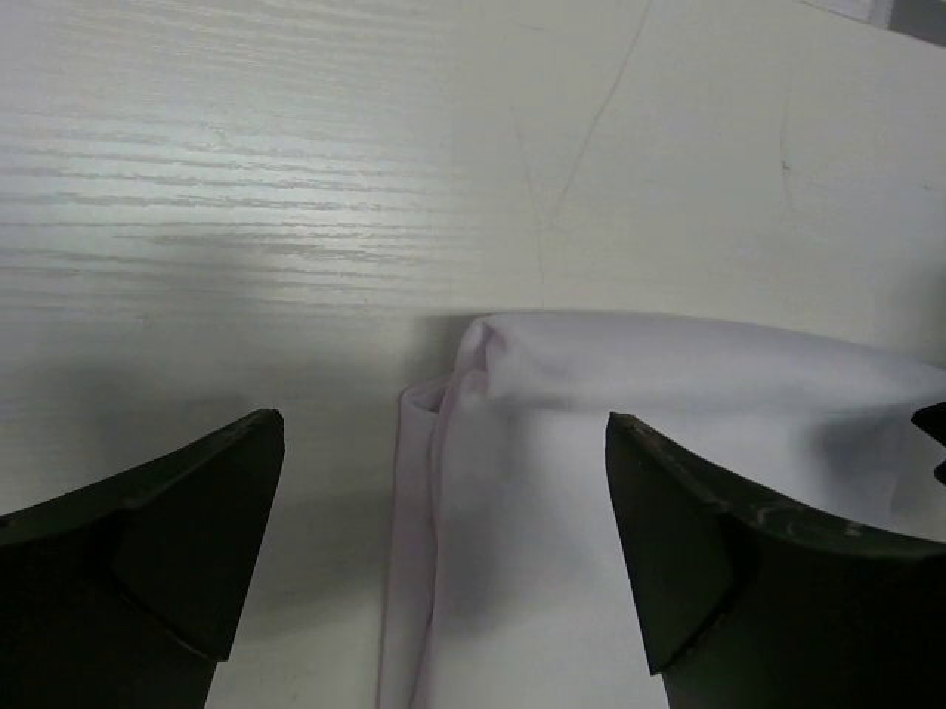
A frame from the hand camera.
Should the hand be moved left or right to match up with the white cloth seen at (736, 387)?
Right.
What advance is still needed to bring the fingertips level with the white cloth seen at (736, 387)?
Roughly 69 millimeters.
